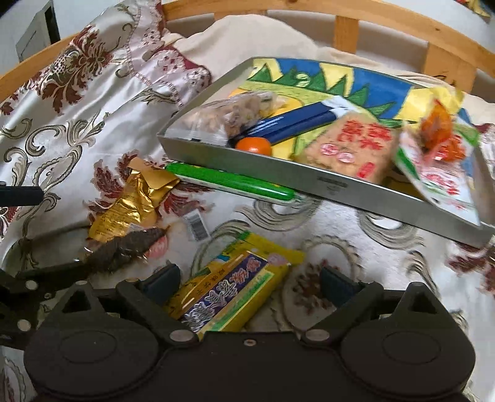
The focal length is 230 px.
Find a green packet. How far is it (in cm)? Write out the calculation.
Position in the image: (227, 182)
Edge pixels: (230, 192), (235, 173)
Apparent size = sqrt((235 - 230)^2 + (192 - 173)^2) = 20 px
Actual size ≈ 1.8 cm
Distance from the camera = focal length * actual size / apparent size = 230 * 1.8 / 20 = 20.7 cm
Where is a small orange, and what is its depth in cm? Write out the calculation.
Position in the image: (260, 145)
Edge pixels: (238, 141), (271, 147)
Apparent size = sqrt((271 - 238)^2 + (147 - 141)^2) = 34 px
Actual size ≈ 2.9 cm
Distance from the camera = focal length * actual size / apparent size = 230 * 2.9 / 34 = 19.6 cm
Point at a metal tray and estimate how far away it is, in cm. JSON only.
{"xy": [356, 193], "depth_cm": 16.5}
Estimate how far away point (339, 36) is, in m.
0.319
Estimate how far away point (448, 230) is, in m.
0.141
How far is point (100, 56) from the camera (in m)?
0.279
